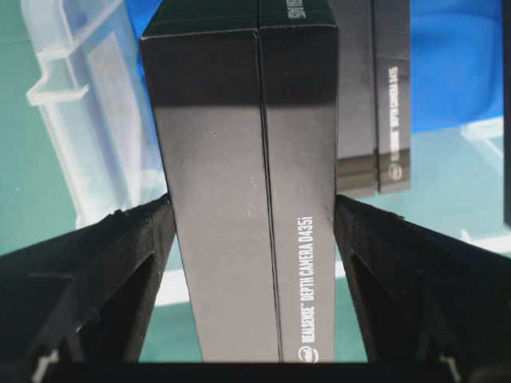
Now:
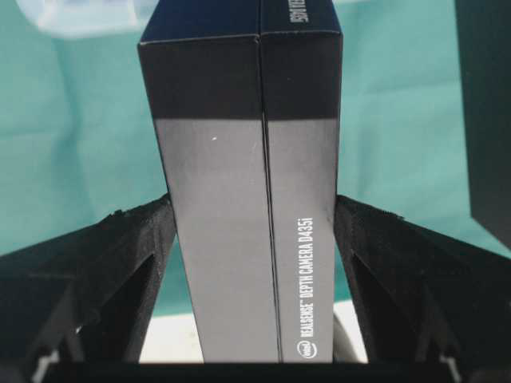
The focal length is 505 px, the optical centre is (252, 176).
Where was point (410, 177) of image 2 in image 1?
hidden
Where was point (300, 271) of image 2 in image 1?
moved
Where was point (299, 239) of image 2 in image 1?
moved
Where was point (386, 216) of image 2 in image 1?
on the gripper
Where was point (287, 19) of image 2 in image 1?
moved
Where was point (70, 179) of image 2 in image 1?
hidden
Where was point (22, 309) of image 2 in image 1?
on the gripper
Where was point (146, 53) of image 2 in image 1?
moved
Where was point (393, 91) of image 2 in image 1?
hidden
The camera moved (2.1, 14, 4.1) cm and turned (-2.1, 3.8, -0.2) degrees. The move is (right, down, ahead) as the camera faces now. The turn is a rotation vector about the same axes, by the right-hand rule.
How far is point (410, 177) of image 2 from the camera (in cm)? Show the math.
Match in image 1: hidden, so can't triangulate
Estimated depth ≈ 53.0 cm
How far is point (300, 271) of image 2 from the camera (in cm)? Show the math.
Match in image 1: it moved, so can't triangulate
Estimated depth ≈ 17.1 cm
